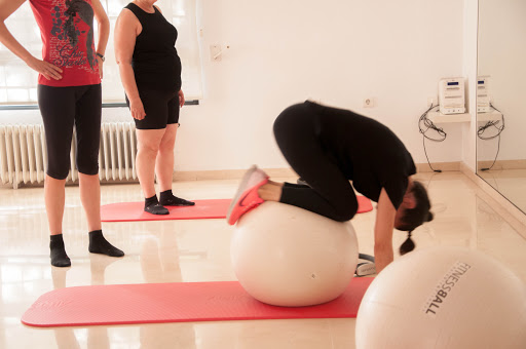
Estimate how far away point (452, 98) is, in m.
5.320
